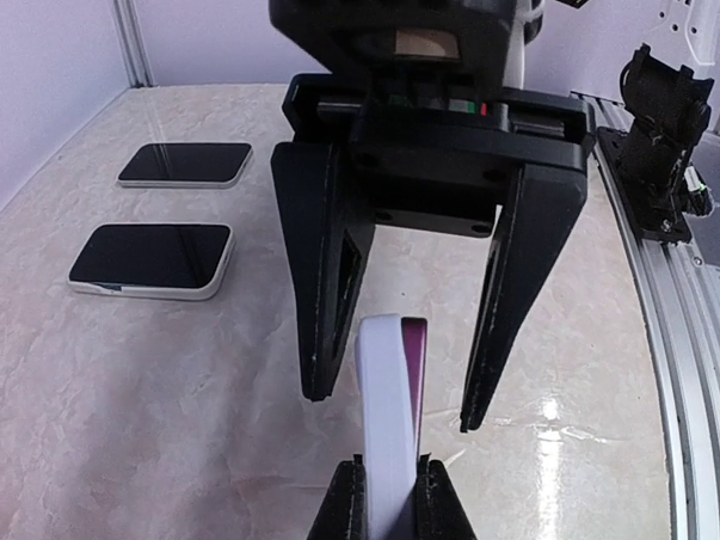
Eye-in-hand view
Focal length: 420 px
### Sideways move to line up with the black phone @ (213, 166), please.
Left: 17.3 centimetres.

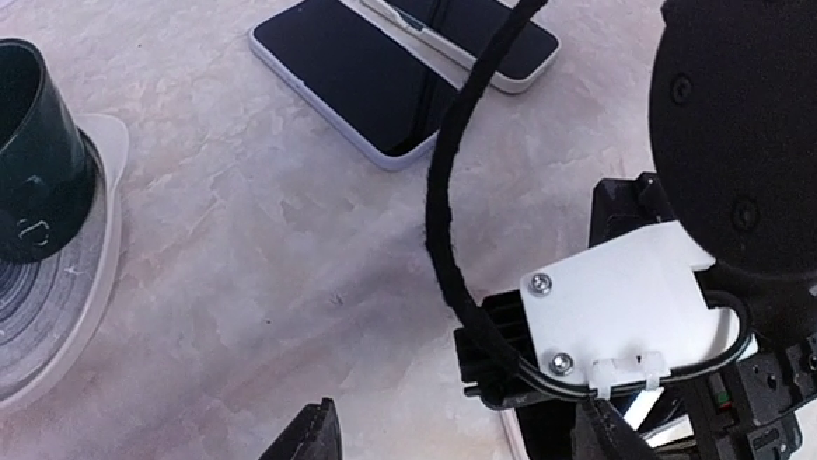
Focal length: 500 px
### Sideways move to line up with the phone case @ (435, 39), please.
Left: 1.0 centimetres.

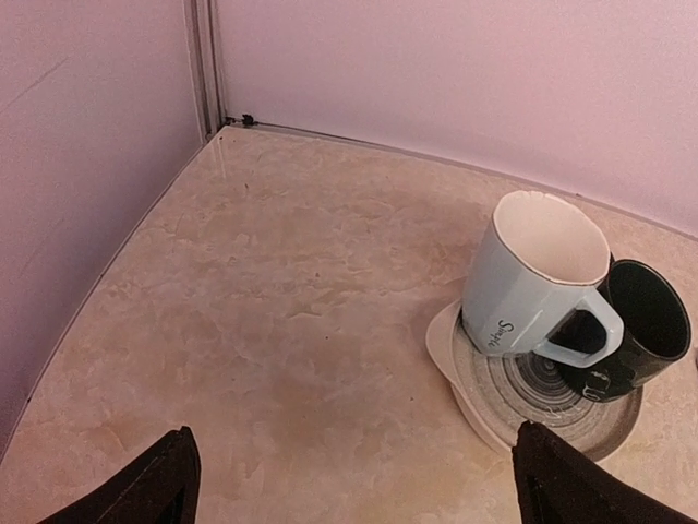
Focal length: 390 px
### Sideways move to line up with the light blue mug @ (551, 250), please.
Right: 14.0 centimetres.

